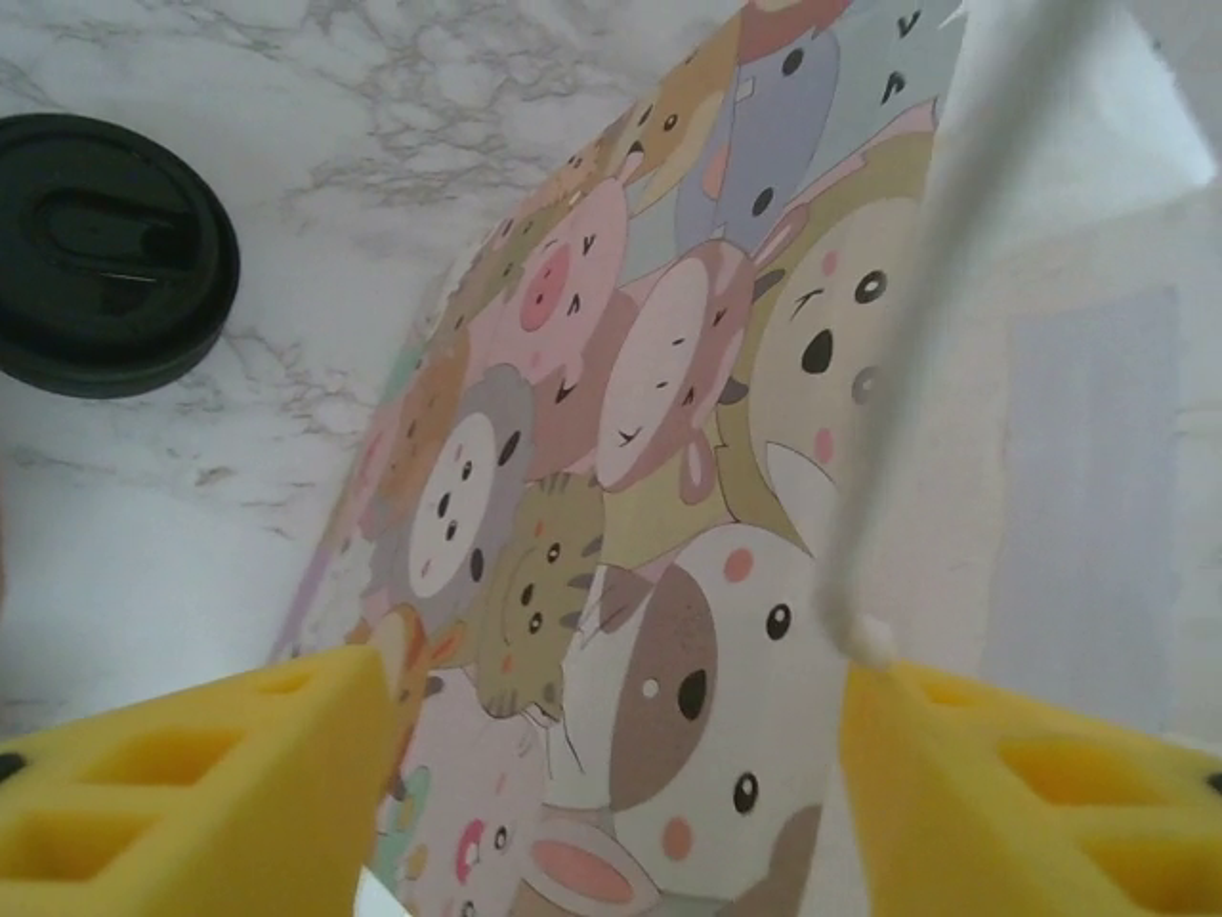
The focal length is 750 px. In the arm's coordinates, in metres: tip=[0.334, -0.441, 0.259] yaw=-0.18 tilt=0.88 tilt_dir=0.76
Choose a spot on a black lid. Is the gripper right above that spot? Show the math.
Black lid: pixel (117, 237)
Spot straight below the gripper: (257, 605)
Error right in the picture ≈ -0.059 m
Error up in the picture ≈ 0.119 m
Picture right, in the arm's axes = (cos(yaw), sin(yaw)) = (cos(-0.18), sin(-0.18)) = (0.984, -0.179)
Picture up, in the arm's axes = (-sin(yaw), cos(yaw)) = (0.179, 0.984)
Move = error right * picture right + error up * picture up = -0.059 * (0.984, -0.179) + 0.119 * (0.179, 0.984) = (-0.037, 0.128) m
New position = tip + move = (0.334, -0.441) + (-0.037, 0.128) = (0.297, -0.313) m
Distance to move = sqrt((-0.037)^2 + 0.128^2) = 0.133 m
Lined up (within 0.02 m)? 0.133 >= 0.02, so no
